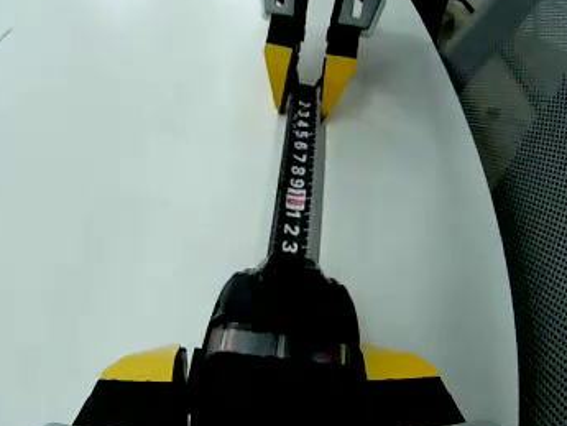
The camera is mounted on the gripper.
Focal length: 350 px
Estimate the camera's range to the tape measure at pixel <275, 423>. The camera is 7.8 centimetres from the tape measure at pixel <275, 423>.
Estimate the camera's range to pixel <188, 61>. The camera is 28.3 centimetres from pixel <188, 61>.
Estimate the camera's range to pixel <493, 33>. The camera is 26.7 centimetres from pixel <493, 33>.
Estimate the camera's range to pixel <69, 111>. The camera is 24.7 centimetres from pixel <69, 111>.
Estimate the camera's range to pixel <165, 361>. The camera is 9.8 centimetres from pixel <165, 361>.
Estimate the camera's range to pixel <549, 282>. The camera is 18.2 centimetres from pixel <549, 282>.
